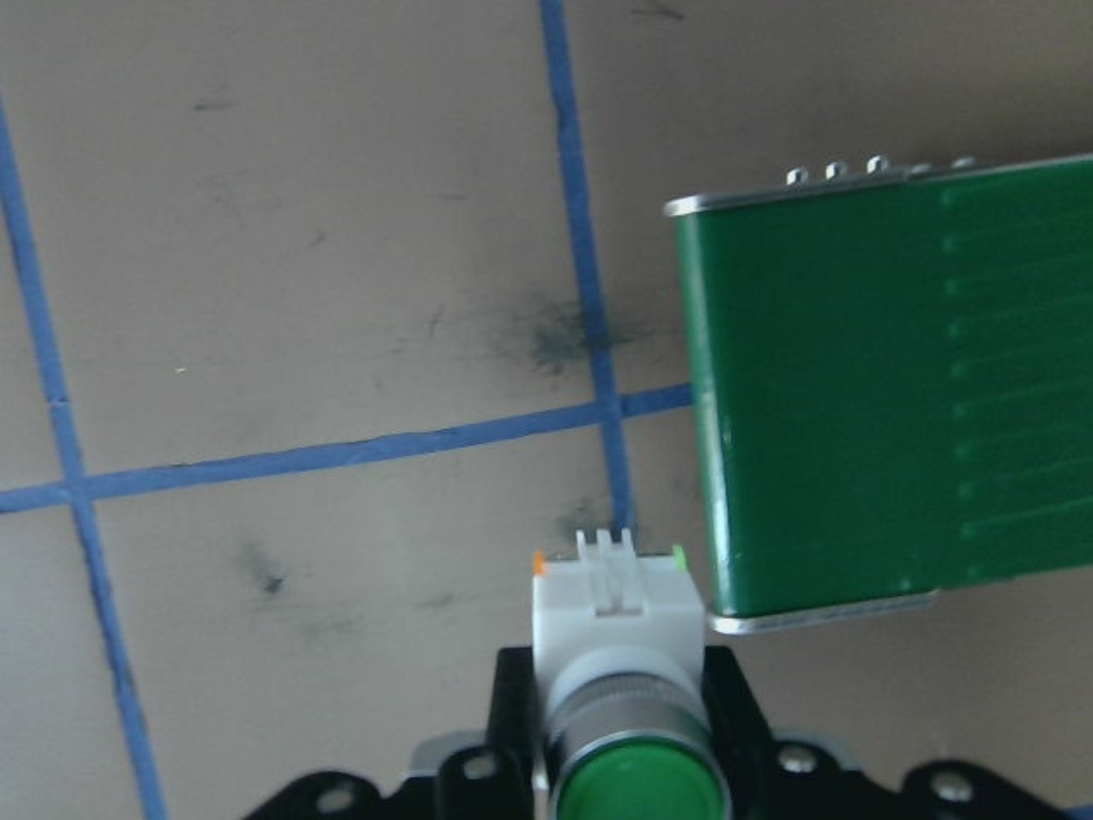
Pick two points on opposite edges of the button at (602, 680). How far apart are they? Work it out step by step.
Actual size ≈ 2.9 cm
Edges: (537, 687), (701, 670)
Apparent size = √((701 - 537)² + (687 - 670)²) = 165 px
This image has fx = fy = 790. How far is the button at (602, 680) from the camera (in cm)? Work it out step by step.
Depth = focal length × actual size / apparent size = 790 × 2.9 / 165 = 13.9 cm
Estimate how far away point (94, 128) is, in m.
0.33
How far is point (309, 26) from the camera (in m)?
0.33
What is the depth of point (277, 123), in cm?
33.4
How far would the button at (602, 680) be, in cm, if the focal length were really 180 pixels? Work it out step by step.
Depth = focal length × actual size / apparent size = 180 × 2.9 / 165 = 3.2 cm
